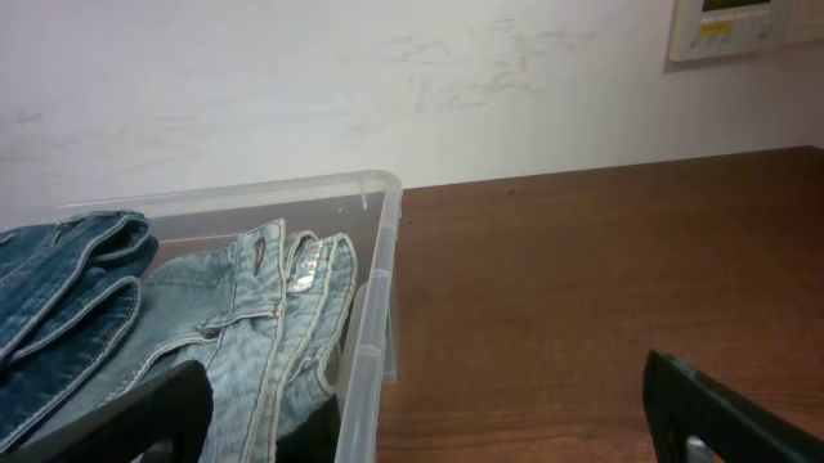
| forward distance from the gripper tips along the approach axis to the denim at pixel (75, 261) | 14.0 cm |
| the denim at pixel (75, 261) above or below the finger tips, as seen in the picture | above |
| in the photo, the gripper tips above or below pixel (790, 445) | above |
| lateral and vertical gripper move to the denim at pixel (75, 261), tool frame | 19.7 cm left, 4.7 cm down |
